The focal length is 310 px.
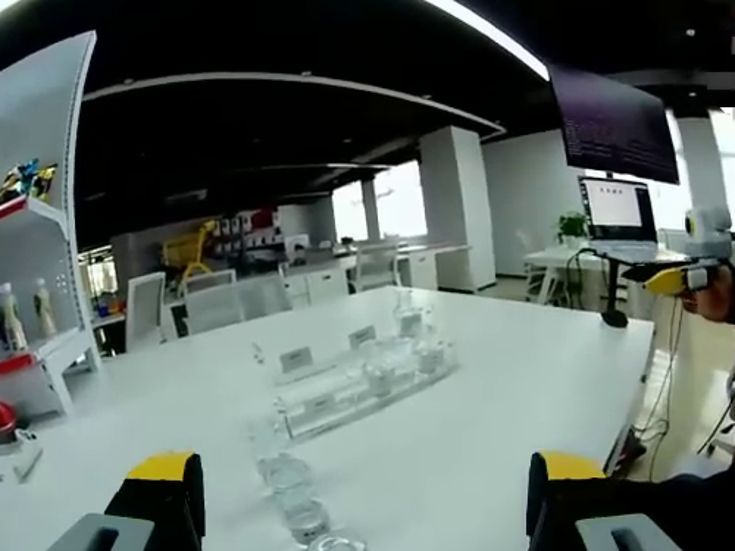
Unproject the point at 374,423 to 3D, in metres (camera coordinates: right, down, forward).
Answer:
(0.010, 0.215, 0.417)

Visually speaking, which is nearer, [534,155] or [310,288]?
[310,288]

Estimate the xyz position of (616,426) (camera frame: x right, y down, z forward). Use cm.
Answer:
(34.2, 19.3, 28.3)

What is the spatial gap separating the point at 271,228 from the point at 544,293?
470.5cm

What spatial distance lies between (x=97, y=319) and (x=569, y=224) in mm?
4346

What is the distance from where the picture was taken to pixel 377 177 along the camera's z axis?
5.859 metres

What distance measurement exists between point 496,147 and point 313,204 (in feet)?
11.922

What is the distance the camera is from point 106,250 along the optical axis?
389.8 centimetres

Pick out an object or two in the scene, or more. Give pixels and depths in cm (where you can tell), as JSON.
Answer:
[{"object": "wide white table", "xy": [502, 432], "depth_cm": 34.7}, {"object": "clear reagent rack", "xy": [357, 385]}, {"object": "white display shelf", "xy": [9, 263]}]

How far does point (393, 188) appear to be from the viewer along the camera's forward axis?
18.770 feet

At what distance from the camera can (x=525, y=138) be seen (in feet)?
14.739

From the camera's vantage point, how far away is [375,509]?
25.2 cm

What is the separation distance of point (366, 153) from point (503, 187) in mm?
2540

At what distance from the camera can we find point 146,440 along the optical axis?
375 mm

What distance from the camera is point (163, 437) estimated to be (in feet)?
1.274

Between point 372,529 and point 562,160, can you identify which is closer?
point 372,529

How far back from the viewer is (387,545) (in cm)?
20.2

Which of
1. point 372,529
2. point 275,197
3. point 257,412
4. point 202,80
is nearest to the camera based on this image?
point 372,529
